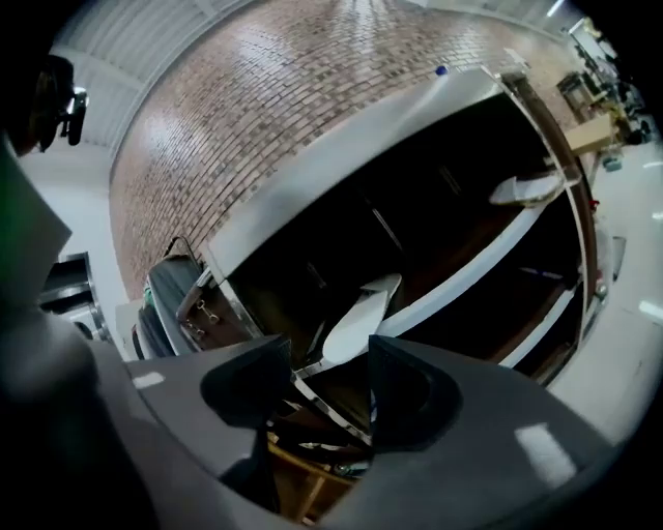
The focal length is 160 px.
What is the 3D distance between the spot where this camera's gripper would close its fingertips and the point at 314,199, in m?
0.190

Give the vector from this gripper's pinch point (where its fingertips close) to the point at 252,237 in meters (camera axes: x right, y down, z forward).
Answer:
(-0.130, -0.096, 0.142)

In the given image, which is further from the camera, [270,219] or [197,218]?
[197,218]

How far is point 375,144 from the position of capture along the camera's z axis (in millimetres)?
194

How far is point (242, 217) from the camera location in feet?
0.805

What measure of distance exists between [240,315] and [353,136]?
1.191 feet

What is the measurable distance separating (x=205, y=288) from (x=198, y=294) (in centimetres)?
3.7

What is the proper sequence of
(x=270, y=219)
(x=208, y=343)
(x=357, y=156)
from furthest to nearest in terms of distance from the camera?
(x=208, y=343) > (x=270, y=219) > (x=357, y=156)

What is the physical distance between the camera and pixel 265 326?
0.925ft

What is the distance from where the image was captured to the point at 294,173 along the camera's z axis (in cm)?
22.0

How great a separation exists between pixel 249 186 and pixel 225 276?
0.689m

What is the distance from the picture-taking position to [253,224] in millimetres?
244

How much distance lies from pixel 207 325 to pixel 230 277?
20.7 centimetres

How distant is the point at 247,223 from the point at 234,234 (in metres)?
0.035

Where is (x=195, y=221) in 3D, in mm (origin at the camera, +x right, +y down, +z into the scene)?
(-914, -279, 833)

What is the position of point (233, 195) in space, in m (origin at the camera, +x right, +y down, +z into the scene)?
(-0.563, -0.384, 0.767)

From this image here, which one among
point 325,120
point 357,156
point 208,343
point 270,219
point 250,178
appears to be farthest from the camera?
point 250,178

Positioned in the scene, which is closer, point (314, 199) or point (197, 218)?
point (314, 199)

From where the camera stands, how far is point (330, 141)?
20.3 cm

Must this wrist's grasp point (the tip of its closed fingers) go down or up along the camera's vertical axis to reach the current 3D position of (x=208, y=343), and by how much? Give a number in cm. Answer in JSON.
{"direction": "down", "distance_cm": 18.1}

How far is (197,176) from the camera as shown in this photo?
779 millimetres

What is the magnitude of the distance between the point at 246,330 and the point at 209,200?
918 millimetres

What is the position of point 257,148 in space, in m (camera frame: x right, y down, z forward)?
(-0.410, -0.622, 0.698)

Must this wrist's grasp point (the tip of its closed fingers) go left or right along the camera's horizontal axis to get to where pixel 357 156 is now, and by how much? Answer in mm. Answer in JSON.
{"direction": "right", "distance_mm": 43}

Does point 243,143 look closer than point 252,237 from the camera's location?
No

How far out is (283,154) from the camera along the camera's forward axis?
686mm

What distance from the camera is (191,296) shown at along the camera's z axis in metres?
0.316
